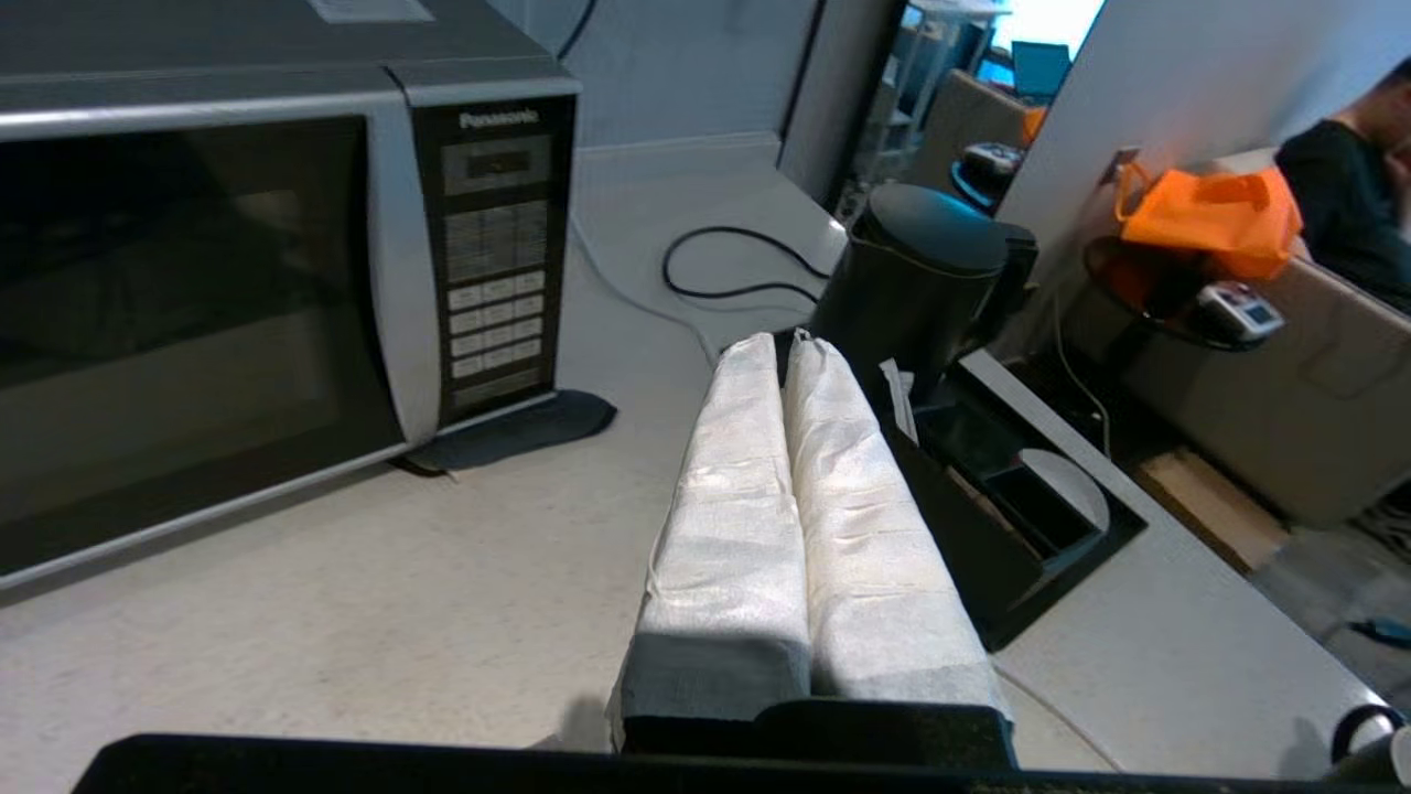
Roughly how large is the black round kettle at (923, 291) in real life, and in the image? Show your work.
True size: about 16.1 cm
Edge pixels: (878, 395), (963, 204)
Size in the image = sqrt((963 - 878)^2 + (395 - 204)^2) = 209 px
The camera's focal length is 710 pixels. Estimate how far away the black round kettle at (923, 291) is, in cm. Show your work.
Depth = focal length * true size / size in the image = 710 * 16.1 / 209 = 54.7 cm
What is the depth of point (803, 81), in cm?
106.5
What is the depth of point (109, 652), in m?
0.412
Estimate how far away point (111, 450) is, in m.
0.372
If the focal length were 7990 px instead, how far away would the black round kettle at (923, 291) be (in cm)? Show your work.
Depth = focal length * true size / size in the image = 7990 * 16.1 / 209 = 615.5 cm
